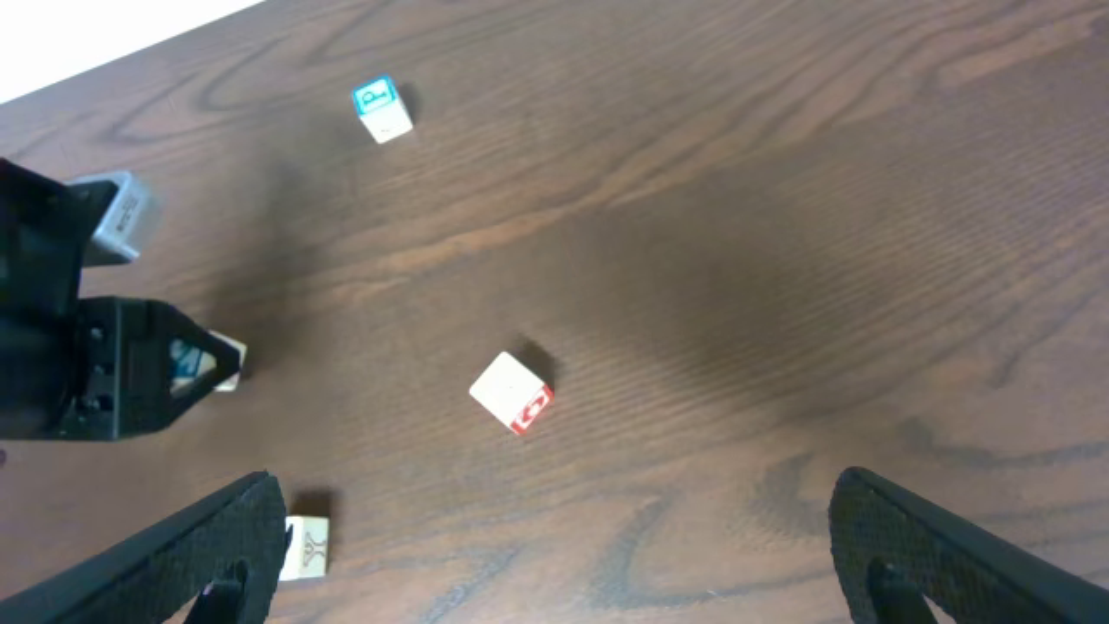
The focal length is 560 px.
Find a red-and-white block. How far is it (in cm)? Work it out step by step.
Pixel: (513, 390)
Endpoints: (486, 370), (538, 415)
Size in pixels = sqrt((538 - 486)^2 + (415 - 370)^2) = 69 px
Physical size ≈ 3.9 cm
Distance = focal length * physical size / size in pixels = 560 * 3.9 / 69 = 31.7 cm
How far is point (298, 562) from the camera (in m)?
0.29
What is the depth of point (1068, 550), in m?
0.25
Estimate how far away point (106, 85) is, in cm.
52.0
